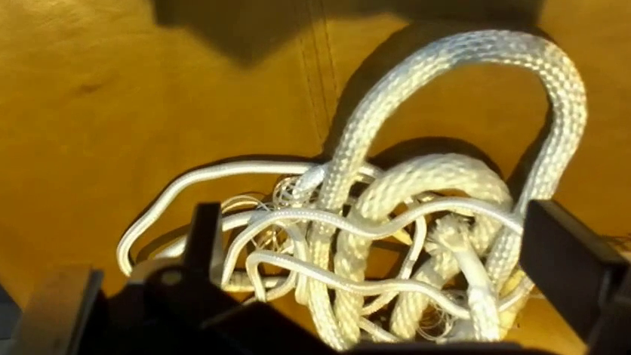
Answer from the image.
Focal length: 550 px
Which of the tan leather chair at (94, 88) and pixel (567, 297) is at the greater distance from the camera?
the tan leather chair at (94, 88)
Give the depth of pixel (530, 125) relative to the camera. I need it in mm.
approx. 273 millimeters
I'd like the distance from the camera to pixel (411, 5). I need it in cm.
approx. 23.6 centimeters
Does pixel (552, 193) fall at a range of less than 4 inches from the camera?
no
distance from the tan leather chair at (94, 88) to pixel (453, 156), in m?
approx. 0.174 meters
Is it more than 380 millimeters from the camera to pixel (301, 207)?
no
